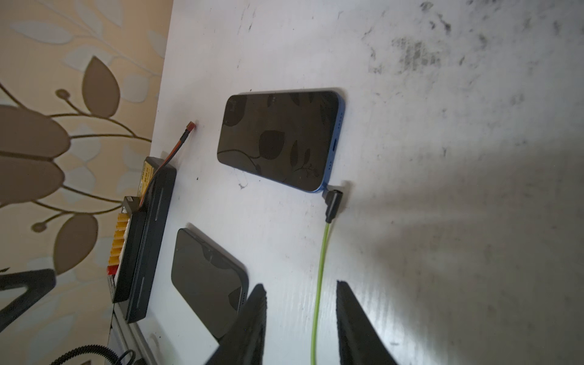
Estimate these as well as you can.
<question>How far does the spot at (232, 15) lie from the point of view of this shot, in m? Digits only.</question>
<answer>0.271</answer>
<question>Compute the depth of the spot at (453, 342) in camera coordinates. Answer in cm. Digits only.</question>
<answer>9.6</answer>
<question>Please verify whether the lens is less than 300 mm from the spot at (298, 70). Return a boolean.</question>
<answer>true</answer>
